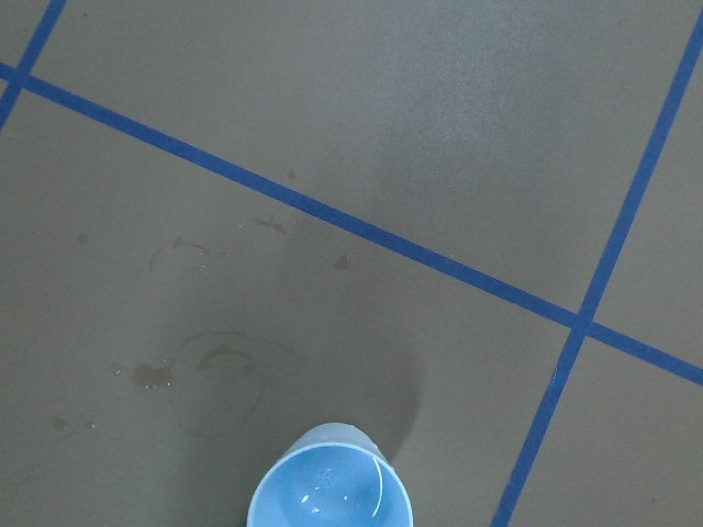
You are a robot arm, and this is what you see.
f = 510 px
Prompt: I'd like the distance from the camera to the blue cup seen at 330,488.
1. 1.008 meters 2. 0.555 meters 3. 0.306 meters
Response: 3

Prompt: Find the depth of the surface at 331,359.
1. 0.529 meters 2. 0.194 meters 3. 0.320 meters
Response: 3

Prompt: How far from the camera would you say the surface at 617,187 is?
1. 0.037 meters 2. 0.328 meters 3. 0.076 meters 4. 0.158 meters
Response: 2

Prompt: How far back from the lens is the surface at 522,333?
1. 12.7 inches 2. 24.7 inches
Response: 1

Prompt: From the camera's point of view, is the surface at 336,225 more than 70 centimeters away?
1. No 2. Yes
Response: 1

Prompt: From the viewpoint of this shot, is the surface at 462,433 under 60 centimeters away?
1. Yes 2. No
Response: 1

